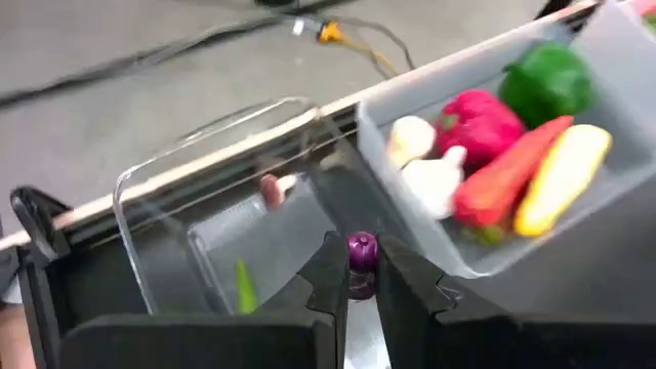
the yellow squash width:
4.1 centimetres
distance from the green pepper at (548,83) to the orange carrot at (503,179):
12.5 centimetres
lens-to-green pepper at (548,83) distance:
32.4 centimetres
